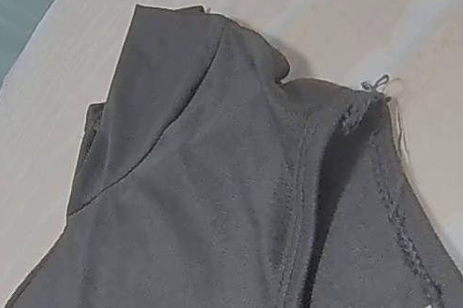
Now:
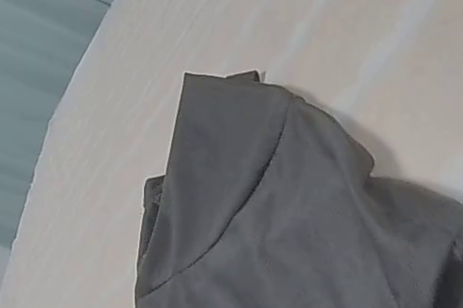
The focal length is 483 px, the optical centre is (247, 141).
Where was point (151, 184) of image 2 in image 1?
[93, 110]
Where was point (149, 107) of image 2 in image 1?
[102, 50]
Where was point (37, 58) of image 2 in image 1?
[0, 12]
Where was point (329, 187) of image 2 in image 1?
[249, 92]
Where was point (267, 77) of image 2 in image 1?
[210, 9]
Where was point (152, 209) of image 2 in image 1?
[92, 133]
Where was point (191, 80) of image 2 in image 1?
[141, 11]
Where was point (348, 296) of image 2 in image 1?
[254, 184]
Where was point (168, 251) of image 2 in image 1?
[102, 167]
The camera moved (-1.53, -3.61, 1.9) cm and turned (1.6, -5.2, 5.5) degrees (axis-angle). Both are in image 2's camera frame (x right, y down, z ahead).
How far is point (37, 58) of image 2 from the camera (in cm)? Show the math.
Match in image 1: (0, 12)
Lens distortion: too large to triangulate
Depth by eye: about 171.6 cm
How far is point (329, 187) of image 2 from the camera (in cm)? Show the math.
Match in image 1: (249, 92)
Lens distortion: small
With the camera's turn undone = (249, 92) rotated by (-1.6, 5.2, -5.5) degrees = (289, 103)
Parallax in y = 103 - 187 = -84 px
Pixels from centre = 103 - 141 = -38 px
Depth = (focal length * move down - pixels from centre * move ahead) / parallax = (483 * (-3.61) - (-38) * 1.9) / (-84) = (-1743.63 - (-72.2)) / (-84) = -1671.43 / (-84) = 19.9 cm
